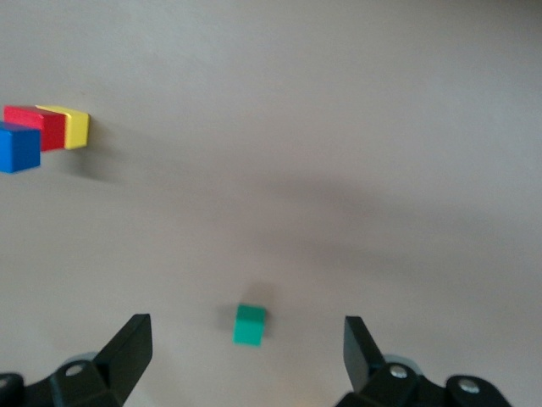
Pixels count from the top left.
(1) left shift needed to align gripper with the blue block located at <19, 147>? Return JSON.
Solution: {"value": true}
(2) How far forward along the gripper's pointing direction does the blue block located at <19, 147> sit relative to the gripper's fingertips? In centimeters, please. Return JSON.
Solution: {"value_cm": 23.4}
